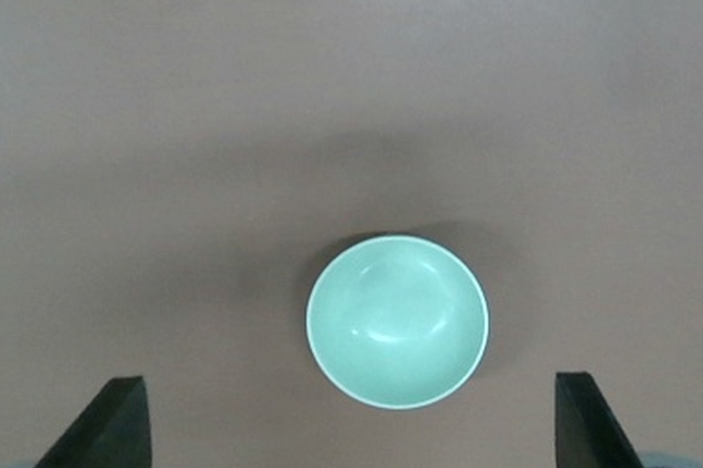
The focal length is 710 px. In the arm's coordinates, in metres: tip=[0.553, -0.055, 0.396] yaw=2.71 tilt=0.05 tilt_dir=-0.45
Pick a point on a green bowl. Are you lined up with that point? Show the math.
Green bowl: pixel (397, 320)
Going straight down, the gripper lands at: (404, 148)
Offset right in the image ≈ -0.007 m
Offset up in the image ≈ -0.138 m
Image right, in the arm's axes = (cos(yaw), sin(yaw)) = (cos(2.71), sin(2.71)) = (-0.908, 0.418)
Image up, in the arm's axes = (-sin(yaw), cos(yaw)) = (-0.418, -0.908)
Move = offset right · image right + offset up · image up = -0.007 · (-0.908, 0.418) + (-0.138) · (-0.418, -0.908) = (0.064, 0.122) m
Target = tip + move = (0.553, -0.055) + (0.064, 0.122) = (0.617, 0.067) m
Distance to move = √(0.064² + 0.122²) = 0.138 m
Lined up (within 0.02 m)? 0.138 ≥ 0.02, so no
